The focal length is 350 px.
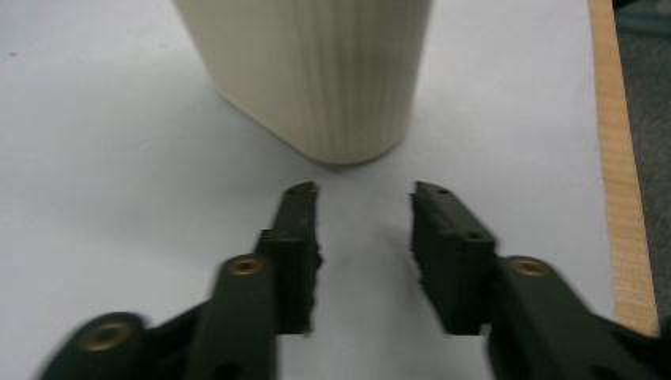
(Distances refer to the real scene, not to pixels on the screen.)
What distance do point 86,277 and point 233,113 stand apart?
0.276ft

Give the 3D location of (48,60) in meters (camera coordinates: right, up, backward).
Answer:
(-0.149, 0.067, -0.178)

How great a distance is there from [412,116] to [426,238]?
0.242ft

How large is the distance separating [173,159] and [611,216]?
172 millimetres

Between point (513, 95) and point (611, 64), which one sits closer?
point (513, 95)

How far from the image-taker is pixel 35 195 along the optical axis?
140 millimetres

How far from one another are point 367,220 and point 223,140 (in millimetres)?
70

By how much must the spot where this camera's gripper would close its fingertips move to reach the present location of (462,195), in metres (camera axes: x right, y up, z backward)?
(0.038, 0.004, -0.013)

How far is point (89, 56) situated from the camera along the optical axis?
17.7 centimetres

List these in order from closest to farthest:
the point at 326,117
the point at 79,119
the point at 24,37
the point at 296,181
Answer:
the point at 326,117 < the point at 296,181 < the point at 79,119 < the point at 24,37

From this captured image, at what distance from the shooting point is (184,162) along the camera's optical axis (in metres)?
0.14

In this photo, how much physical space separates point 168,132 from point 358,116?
3.54 inches

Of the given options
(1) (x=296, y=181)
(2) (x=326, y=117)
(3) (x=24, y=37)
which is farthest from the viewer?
(3) (x=24, y=37)

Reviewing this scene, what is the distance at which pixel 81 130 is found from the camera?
0.506ft

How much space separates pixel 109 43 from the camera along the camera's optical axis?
180mm

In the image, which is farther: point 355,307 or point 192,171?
point 192,171

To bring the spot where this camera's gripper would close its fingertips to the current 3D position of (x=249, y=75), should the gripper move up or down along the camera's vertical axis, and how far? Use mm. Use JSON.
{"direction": "up", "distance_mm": 45}

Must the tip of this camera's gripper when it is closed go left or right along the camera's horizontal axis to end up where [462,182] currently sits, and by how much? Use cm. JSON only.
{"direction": "right", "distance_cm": 3.9}

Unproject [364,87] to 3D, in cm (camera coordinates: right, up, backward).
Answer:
(0.8, 2.9, -9.8)

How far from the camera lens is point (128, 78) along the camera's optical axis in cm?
16.7

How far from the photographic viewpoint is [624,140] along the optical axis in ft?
0.47

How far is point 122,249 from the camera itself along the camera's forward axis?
0.13 metres

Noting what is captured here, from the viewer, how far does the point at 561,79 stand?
145 mm

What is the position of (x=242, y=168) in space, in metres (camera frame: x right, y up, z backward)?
(-0.037, 0.008, -0.138)

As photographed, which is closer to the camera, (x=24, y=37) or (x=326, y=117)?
(x=326, y=117)

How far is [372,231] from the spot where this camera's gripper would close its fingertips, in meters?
0.01

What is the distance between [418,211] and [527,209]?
57mm
